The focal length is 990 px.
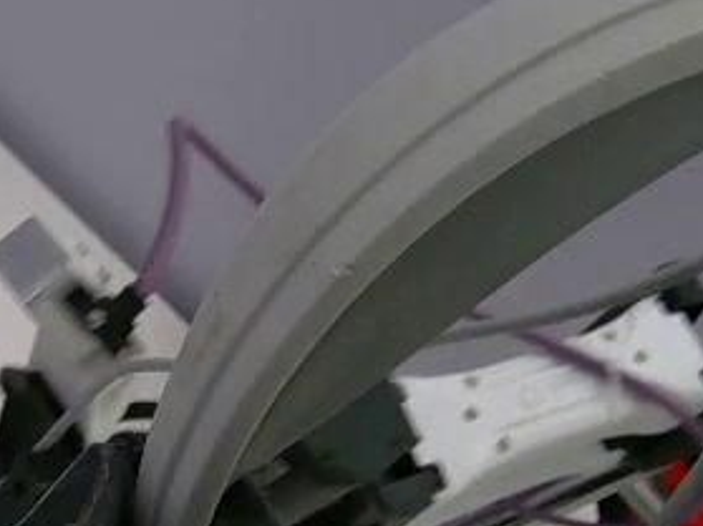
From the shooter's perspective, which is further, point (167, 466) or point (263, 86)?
point (263, 86)

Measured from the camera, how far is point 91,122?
846mm

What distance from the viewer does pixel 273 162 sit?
0.84m

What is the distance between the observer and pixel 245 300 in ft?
0.35

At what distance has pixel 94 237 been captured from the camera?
0.88 m

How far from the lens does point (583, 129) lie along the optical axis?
0.386 feet

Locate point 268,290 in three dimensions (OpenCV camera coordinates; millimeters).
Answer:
(-9, 3, 104)

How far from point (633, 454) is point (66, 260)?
0.38m

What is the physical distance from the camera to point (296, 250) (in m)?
0.10

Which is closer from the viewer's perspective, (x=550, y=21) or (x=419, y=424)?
(x=550, y=21)

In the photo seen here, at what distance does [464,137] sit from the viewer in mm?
101

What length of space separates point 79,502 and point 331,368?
34mm

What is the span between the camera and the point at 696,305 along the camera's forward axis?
1.828 feet

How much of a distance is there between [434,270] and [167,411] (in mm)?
37

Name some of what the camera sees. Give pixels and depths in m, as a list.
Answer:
- grey headband (522, 64): 0.103 m

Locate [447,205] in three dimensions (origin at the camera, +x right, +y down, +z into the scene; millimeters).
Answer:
(9, -6, 101)

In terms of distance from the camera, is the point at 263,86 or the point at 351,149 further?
the point at 263,86

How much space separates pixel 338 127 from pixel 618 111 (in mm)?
31
